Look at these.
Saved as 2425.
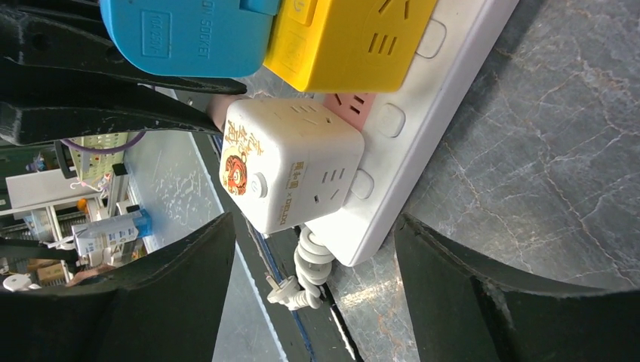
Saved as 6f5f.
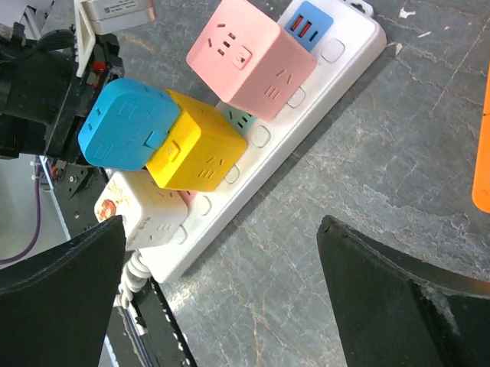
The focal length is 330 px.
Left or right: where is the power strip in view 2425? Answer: Right.
